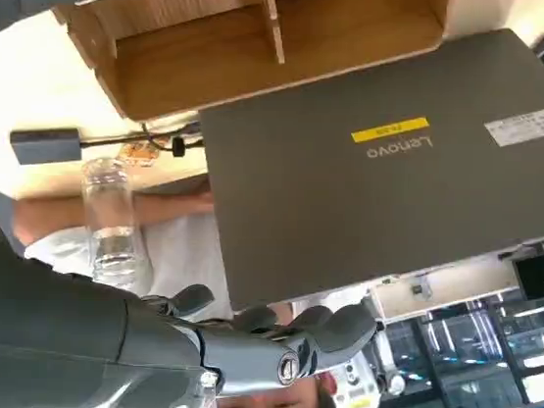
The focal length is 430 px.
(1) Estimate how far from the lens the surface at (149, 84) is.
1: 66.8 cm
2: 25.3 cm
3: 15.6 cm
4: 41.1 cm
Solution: 2
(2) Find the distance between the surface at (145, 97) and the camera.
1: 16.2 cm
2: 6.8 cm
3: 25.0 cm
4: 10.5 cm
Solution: 3
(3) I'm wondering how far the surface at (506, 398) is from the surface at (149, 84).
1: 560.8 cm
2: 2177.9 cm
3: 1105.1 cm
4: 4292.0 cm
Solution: 1
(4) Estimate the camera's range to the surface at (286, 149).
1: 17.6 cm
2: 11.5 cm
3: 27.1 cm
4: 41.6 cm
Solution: 4
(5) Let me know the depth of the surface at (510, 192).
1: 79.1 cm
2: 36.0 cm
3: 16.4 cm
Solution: 2
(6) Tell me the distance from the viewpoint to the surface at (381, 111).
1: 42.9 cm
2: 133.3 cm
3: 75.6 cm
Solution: 1
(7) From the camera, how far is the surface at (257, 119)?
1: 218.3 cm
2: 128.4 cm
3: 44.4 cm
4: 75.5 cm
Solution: 3
